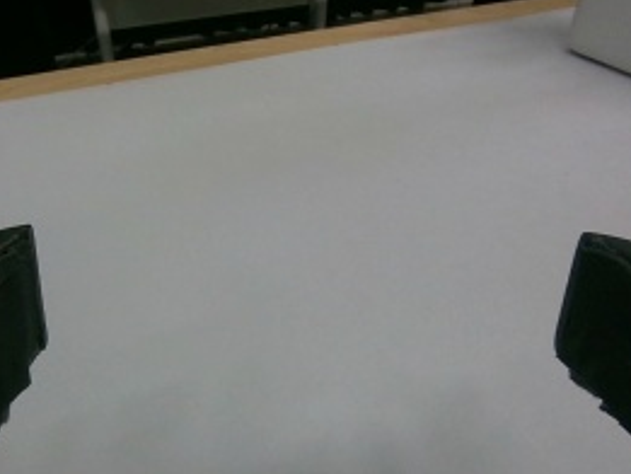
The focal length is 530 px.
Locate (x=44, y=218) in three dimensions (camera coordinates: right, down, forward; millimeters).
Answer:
(-138, -9, 253)

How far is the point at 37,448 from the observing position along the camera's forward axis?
162 mm

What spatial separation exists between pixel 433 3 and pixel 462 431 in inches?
107.34

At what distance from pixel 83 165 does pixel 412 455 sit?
9.18 inches

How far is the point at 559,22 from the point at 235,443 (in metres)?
0.525

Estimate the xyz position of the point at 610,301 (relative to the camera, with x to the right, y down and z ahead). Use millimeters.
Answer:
(44, 10, 85)

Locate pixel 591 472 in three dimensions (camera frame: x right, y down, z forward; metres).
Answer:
(0.086, 0.074, 0.177)

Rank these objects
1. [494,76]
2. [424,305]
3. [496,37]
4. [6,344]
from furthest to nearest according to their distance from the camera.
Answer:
1. [496,37]
2. [494,76]
3. [424,305]
4. [6,344]

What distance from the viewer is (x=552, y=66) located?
445 millimetres

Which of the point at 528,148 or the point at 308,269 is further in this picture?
the point at 528,148

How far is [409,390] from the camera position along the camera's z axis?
19.4 cm

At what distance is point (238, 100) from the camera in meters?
0.370

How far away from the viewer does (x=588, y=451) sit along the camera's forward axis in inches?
7.20

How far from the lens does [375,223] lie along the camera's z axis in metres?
0.268

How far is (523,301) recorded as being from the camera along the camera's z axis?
0.234m

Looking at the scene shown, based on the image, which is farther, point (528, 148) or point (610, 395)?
point (528, 148)

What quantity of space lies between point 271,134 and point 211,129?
0.040 meters

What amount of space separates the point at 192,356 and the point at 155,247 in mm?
67

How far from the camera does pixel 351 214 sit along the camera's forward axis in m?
0.274

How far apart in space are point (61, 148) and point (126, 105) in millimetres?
68

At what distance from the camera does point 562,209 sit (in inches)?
11.38

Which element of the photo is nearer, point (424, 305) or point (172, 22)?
point (424, 305)

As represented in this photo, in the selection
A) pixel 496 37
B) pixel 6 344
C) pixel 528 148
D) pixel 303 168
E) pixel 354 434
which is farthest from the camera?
pixel 496 37
